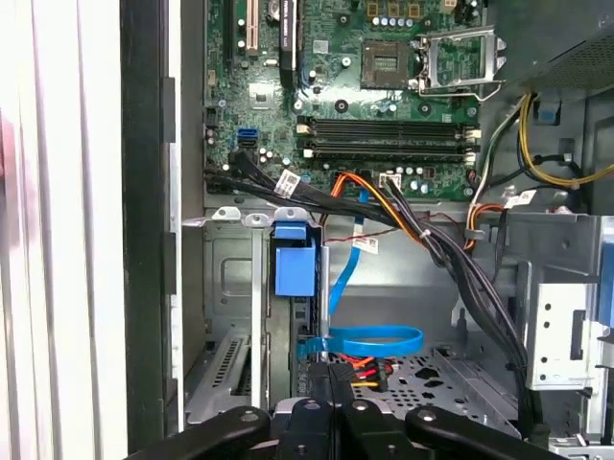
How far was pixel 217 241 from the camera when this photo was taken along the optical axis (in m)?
0.359

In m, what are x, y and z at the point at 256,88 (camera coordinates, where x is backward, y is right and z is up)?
(-0.336, -0.042, 0.129)

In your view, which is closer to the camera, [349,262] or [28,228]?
[349,262]

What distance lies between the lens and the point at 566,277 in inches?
9.09

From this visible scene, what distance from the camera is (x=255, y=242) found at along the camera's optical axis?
207 mm

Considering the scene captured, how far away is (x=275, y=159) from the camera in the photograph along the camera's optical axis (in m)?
0.338

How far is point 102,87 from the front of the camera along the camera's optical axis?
34.9 cm

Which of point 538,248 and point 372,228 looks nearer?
point 538,248

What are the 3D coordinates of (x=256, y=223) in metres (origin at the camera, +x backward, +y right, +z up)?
(-0.203, -0.026, 0.006)

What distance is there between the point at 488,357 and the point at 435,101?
0.759 ft

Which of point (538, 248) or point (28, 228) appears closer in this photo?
point (538, 248)

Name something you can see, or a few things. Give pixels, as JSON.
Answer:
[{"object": "blue cable", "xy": [369, 342]}]

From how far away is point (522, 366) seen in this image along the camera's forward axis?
23.7 centimetres

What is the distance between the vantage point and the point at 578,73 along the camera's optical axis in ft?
0.924

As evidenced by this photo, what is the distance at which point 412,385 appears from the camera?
0.999 ft

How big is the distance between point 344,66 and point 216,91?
0.116 meters

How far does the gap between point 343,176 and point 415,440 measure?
0.229m

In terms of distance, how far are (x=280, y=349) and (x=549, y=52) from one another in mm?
269
